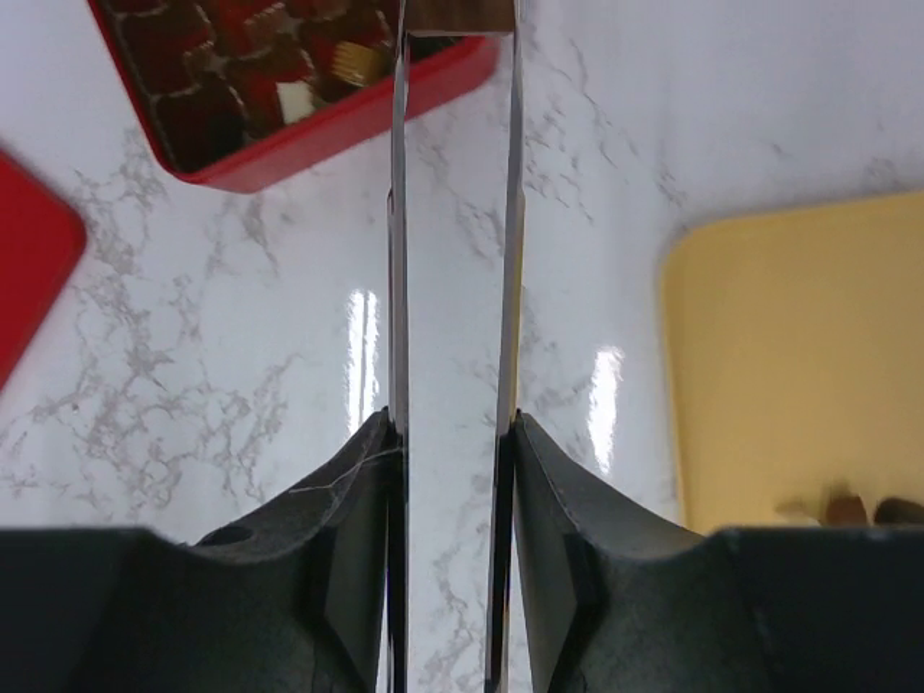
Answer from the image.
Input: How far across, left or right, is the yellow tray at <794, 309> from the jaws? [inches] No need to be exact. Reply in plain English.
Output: The horizontal offset in the image from the tool tip to the yellow tray at <794, 309> is 7in right.
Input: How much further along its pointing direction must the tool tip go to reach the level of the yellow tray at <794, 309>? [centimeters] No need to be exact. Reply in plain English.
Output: The fingertips would draw level with the yellow tray at <794, 309> after a forward move of 13cm.
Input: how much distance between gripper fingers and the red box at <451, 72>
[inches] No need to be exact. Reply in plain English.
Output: The gap from the gripper tips to the red box at <451, 72> is around 8in.
